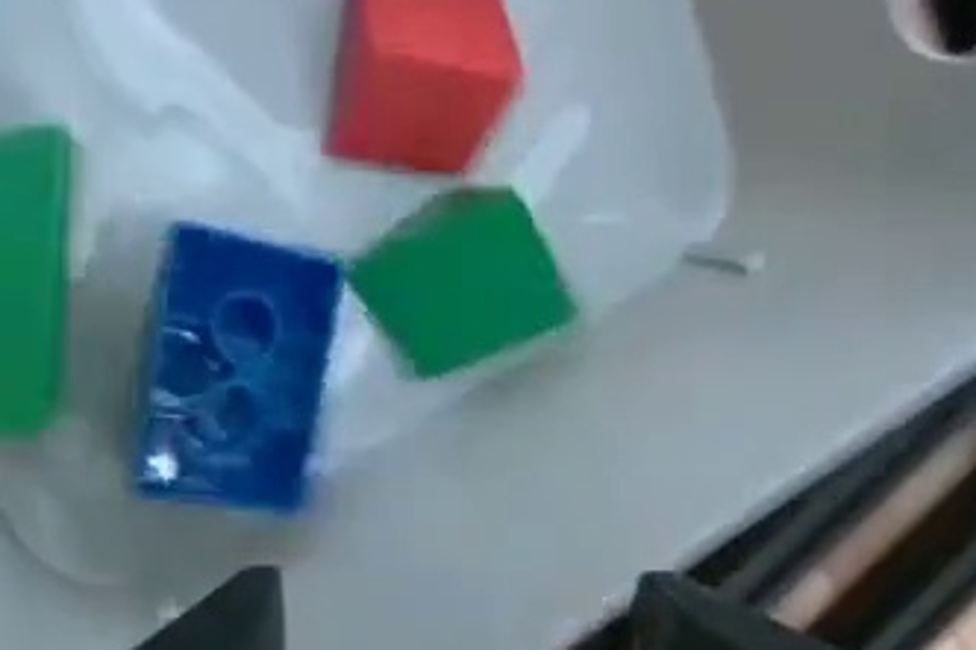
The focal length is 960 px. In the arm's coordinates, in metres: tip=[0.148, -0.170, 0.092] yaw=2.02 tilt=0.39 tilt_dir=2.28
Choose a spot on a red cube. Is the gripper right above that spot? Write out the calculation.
Red cube: pixel (421, 57)
Where the gripper would land: (303, 460)
Error right in the image ≈ 0.026 m
Error up in the image ≈ 0.068 m
Image right, in the arm's axes = (cos(yaw), sin(yaw)) = (cos(2.02), sin(2.02)) = (-0.434, 0.901)
Image up, in the arm's axes = (-sin(yaw), cos(yaw)) = (-0.901, -0.434)
Move = error right * image right + error up * image up = 0.026 * (-0.434, 0.901) + 0.068 * (-0.901, -0.434) = (-0.073, -0.006) m
Goal = tip + move = (0.148, -0.170) + (-0.073, -0.006) = (0.075, -0.176) m
Length of the move = sqrt((-0.073)^2 + (-0.006)^2) = 0.073 m
Lined up (within 0.02 m)? 0.073 >= 0.02, so no
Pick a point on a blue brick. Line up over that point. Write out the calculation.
Blue brick: pixel (236, 369)
Where the gripper would land: (303, 460)
Error right in the image ≈ -0.011 m
Error up in the image ≈ 0.016 m
Image right, in the arm's axes = (cos(yaw), sin(yaw)) = (cos(2.02), sin(2.02)) = (-0.434, 0.901)
Image up, in the arm's axes = (-sin(yaw), cos(yaw)) = (-0.901, -0.434)
Move = error right * image right + error up * image up = -0.011 * (-0.434, 0.901) + 0.016 * (-0.901, -0.434) = (-0.010, -0.017) m
Goal = tip + move = (0.148, -0.170) + (-0.010, -0.017) = (0.138, -0.187) m
Length of the move = sqrt((-0.010)^2 + (-0.017)^2) = 0.01972 m
Lined up already (within 0.02 m)? 0.01972 < 0.02, so yes
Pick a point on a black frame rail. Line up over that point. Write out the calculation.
Black frame rail: pixel (962, 566)
Where the gripper would land: (303, 460)
Error right in the image ≈ 0.207 m
Error up in the image ≈ -0.060 m
Image right, in the arm's axes = (cos(yaw), sin(yaw)) = (cos(2.02), sin(2.02)) = (-0.434, 0.901)
Image up, in the arm's axes = (-sin(yaw), cos(yaw)) = (-0.901, -0.434)
Move = error right * image right + error up * image up = 0.207 * (-0.434, 0.901) + (-0.060) * (-0.901, -0.434) = (-0.036, 0.213) m
Goal = tip + move = (0.148, -0.170) + (-0.036, 0.213) = (0.112, 0.043) m
Length of the move = sqrt((-0.036)^2 + 0.213^2) = 0.216 m
Lined up already (within 0.02 m)? 0.216 >= 0.02, so no
